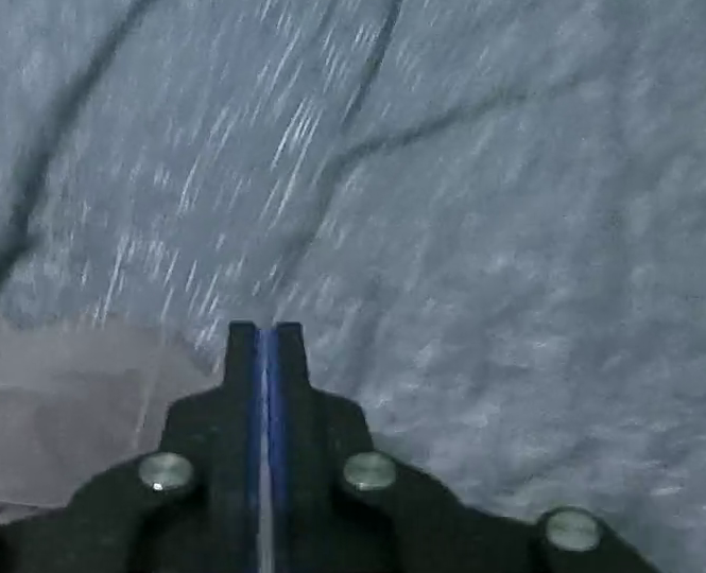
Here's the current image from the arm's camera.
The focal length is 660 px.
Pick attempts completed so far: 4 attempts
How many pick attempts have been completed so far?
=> So far, 4 pick attempts have been completed.
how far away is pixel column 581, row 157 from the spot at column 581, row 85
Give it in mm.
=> About 37 mm
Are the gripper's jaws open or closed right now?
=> The gripper is closed.
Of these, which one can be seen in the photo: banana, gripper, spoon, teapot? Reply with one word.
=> Gripper
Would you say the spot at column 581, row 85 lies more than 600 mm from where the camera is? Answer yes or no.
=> No
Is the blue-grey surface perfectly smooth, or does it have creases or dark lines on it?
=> It has dark, crease-like lines running across it.
